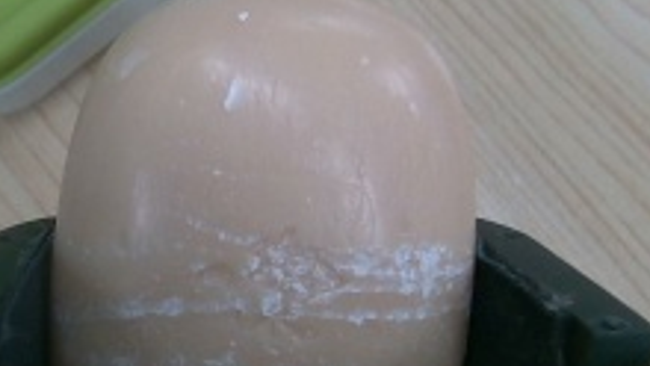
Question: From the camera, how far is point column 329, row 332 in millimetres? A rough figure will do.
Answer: 77

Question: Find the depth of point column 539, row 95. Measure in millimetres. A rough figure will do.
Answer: 172

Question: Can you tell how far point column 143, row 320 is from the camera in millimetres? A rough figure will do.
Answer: 76

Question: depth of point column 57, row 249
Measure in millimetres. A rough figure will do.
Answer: 82

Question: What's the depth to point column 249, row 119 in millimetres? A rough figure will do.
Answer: 78

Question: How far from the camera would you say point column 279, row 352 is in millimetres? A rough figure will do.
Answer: 76

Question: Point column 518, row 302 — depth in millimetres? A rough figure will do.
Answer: 82

